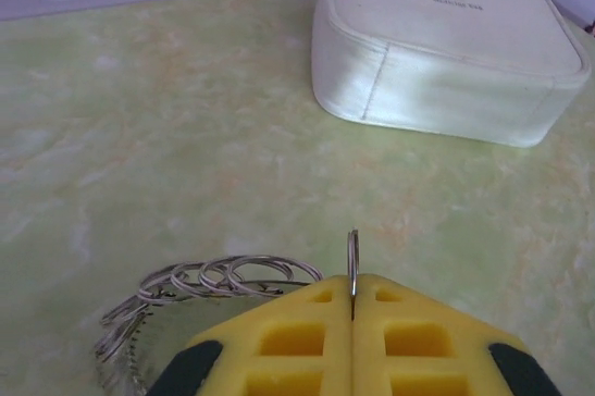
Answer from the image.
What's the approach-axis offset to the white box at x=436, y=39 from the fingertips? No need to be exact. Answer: The white box at x=436, y=39: 0.29 meters.
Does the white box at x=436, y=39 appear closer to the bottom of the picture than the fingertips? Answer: No.
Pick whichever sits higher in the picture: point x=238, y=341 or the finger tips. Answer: The finger tips are higher in the picture.
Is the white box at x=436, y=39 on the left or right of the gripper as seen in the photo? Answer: Right, judging by the image.
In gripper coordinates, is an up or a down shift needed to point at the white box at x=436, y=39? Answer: Shift down.
